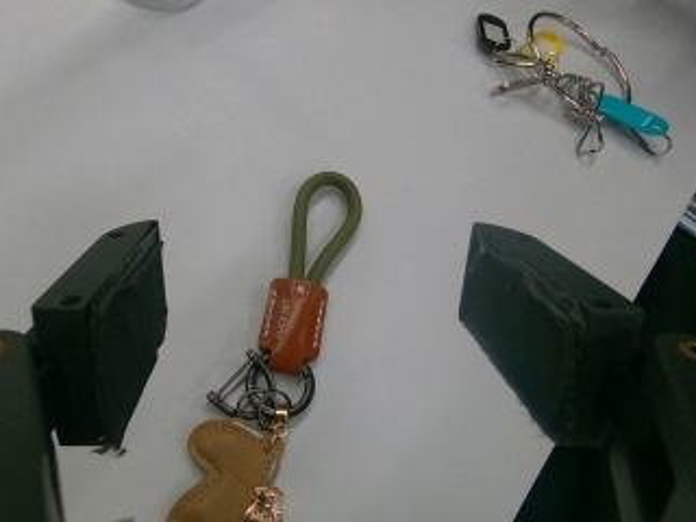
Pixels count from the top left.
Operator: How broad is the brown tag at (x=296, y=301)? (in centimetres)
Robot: 2.3 cm
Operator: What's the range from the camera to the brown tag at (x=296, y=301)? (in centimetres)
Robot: 19.8 cm
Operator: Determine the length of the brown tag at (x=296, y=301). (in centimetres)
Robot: 3.9 cm
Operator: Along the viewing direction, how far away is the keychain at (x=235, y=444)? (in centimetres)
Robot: 17.4 cm
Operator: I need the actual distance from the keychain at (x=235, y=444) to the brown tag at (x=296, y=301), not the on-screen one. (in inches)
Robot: 2.4 in
